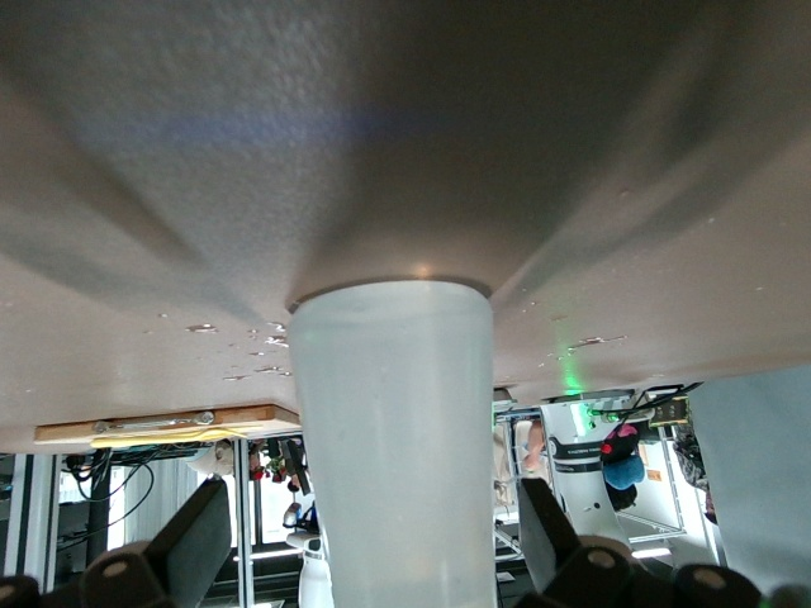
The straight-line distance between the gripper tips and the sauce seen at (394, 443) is 32 millimeters.
